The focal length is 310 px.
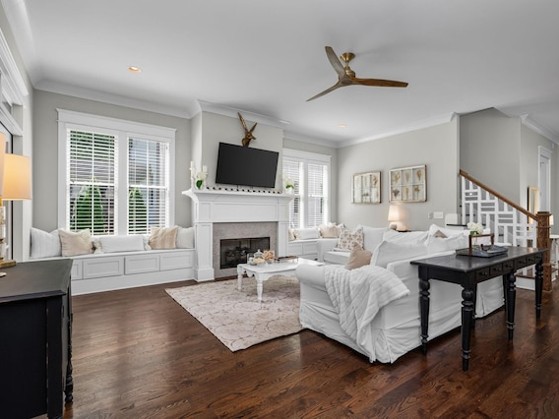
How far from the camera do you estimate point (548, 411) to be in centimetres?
181

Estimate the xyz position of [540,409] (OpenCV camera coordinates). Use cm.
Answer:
(159, 122, 183)

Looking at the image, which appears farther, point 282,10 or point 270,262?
point 270,262

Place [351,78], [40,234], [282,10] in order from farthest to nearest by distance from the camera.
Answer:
[40,234] → [351,78] → [282,10]

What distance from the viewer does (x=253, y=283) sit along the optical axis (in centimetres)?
507

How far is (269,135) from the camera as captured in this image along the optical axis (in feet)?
20.5

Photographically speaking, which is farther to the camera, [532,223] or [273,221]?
[273,221]

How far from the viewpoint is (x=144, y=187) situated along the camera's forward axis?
18.0 feet

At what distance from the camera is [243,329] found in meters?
3.13

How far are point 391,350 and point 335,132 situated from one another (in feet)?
18.2

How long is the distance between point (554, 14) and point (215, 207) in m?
4.92

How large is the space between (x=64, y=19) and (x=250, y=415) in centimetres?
384

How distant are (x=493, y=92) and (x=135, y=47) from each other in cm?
498

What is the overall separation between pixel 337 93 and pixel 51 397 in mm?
4762

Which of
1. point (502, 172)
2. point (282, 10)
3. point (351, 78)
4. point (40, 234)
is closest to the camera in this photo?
point (282, 10)

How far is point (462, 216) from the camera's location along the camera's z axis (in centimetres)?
562

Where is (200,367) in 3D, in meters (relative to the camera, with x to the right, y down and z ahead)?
(-0.61, 1.23, 2.45)

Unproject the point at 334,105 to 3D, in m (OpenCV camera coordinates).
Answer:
(0.96, -1.81, 5.41)

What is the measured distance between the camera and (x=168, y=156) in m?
5.72

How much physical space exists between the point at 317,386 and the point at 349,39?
3.28 meters

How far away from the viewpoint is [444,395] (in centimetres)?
199

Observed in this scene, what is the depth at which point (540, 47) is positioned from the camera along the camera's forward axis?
3.31 metres

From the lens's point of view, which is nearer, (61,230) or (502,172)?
(61,230)
